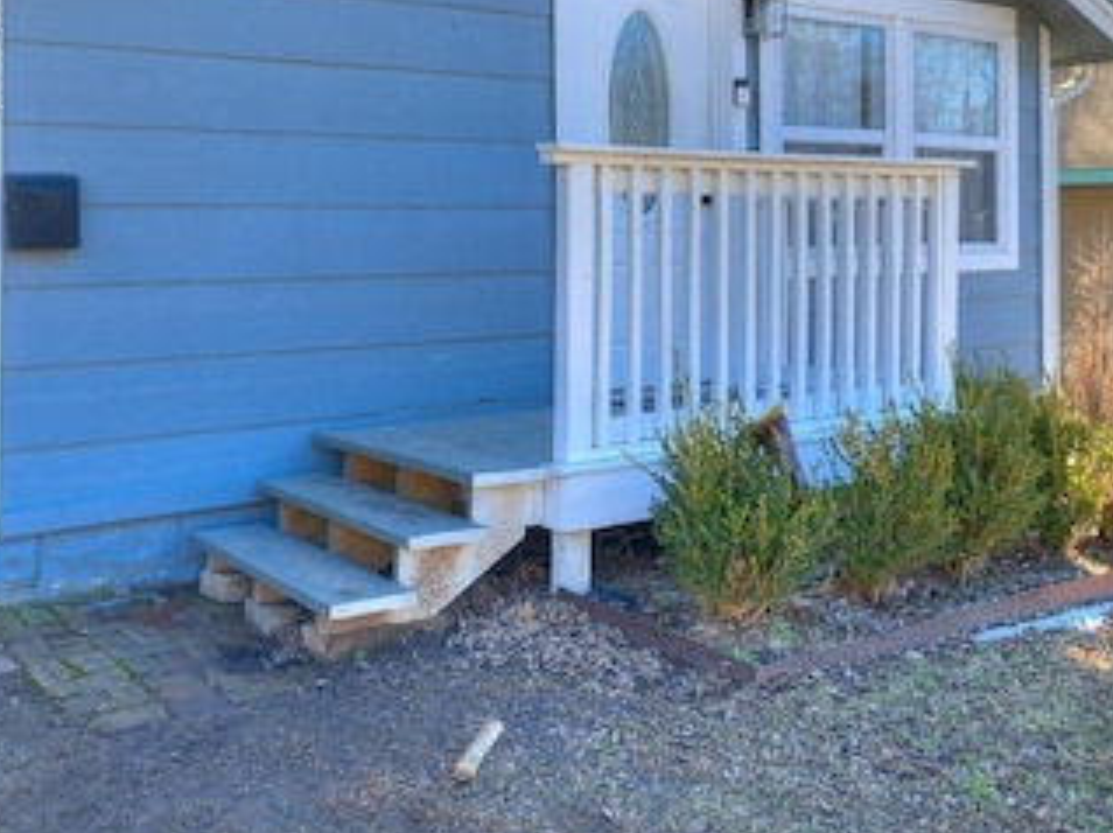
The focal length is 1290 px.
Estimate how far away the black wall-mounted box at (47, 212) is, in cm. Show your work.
Edge pixels: (3, 212), (82, 212)
Physical size ≈ 25.7 cm
Size in the image = 82 − 3 = 79 px
Depth = focal length × physical size ÷ size in the image = 1290 × 25.7 ÷ 79 = 419.7 cm
